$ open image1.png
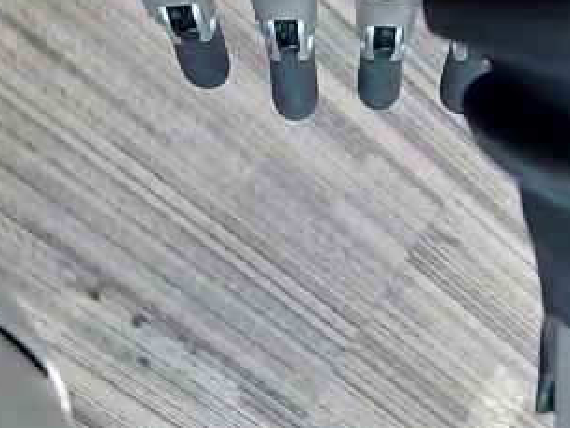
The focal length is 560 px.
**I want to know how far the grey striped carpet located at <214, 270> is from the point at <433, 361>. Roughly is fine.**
25 centimetres.

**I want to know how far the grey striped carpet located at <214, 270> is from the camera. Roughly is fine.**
56 centimetres.

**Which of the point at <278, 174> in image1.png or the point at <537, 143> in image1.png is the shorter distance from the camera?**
The point at <537, 143> in image1.png.

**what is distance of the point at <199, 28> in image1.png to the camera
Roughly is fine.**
16 centimetres.

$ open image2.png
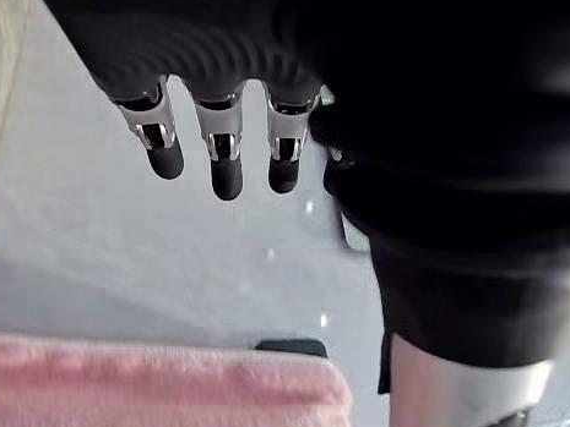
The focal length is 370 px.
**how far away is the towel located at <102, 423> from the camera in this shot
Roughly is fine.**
17 centimetres.

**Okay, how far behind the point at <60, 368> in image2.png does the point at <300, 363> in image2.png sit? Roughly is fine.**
4 centimetres.

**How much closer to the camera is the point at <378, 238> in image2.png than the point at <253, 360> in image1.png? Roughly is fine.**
50 centimetres.

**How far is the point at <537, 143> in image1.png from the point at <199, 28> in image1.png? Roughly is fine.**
12 centimetres.

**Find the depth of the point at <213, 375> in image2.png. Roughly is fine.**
20 centimetres.

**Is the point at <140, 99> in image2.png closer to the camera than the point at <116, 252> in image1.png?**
Yes.

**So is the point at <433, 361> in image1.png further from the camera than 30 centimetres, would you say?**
Yes.

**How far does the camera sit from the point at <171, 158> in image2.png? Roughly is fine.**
16 centimetres.

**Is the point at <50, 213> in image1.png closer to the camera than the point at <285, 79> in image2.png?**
No.

